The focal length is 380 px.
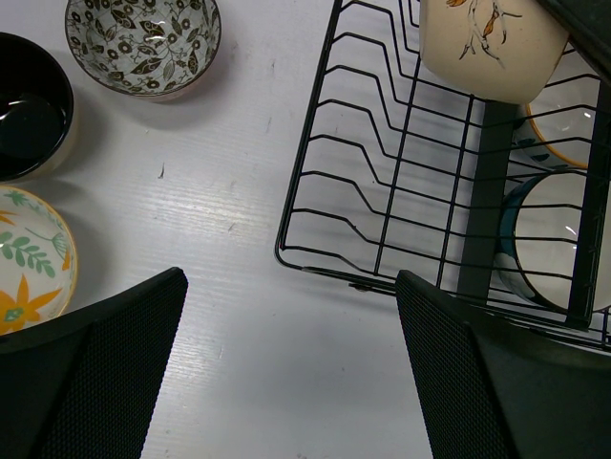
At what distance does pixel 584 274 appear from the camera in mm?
243

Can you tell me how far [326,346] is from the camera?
0.341 meters

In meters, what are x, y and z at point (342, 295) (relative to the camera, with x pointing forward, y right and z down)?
(0.347, 0.035, 0.058)

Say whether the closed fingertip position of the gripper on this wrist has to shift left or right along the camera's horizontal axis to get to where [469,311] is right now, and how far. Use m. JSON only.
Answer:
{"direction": "right", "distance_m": 0.050}

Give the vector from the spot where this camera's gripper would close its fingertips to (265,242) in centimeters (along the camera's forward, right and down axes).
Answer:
(19.3, -2.9, -0.8)

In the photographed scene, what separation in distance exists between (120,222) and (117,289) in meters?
0.058

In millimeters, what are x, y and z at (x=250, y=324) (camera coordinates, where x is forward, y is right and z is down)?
(335, -48, 83)

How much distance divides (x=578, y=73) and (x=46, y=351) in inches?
16.00

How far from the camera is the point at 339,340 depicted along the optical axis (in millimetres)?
343

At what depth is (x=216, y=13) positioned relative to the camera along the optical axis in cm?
29.7

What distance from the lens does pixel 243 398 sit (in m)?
0.328

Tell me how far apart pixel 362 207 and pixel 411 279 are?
230mm

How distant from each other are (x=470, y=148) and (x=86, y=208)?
1.206 feet

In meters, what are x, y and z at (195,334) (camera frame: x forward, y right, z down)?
(0.328, -0.096, 0.090)

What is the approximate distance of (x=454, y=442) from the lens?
9.1 cm

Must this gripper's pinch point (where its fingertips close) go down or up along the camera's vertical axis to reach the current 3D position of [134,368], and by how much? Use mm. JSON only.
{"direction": "down", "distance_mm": 21}

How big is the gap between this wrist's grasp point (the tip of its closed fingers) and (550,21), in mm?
173

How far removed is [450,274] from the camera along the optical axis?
0.362 m

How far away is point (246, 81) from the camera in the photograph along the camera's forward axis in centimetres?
35.3

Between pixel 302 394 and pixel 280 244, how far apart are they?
18.2cm

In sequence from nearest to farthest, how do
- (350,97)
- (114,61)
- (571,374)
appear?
(571,374) → (114,61) → (350,97)

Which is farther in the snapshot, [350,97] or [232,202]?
[350,97]

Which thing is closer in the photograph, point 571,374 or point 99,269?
point 571,374

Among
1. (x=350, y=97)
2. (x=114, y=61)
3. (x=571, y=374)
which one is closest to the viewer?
(x=571, y=374)

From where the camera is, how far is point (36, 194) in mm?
321

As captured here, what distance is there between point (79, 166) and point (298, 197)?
19.6 centimetres
